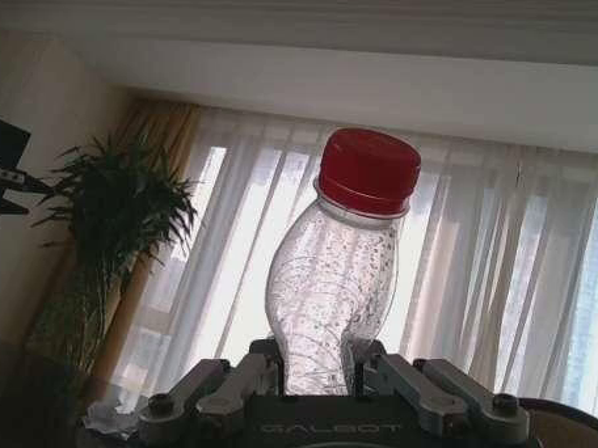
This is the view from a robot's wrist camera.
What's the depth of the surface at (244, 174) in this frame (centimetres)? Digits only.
324
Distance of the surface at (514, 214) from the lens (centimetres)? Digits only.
268
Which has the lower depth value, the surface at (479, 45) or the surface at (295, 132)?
surface at (479, 45)
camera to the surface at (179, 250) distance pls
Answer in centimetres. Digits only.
318
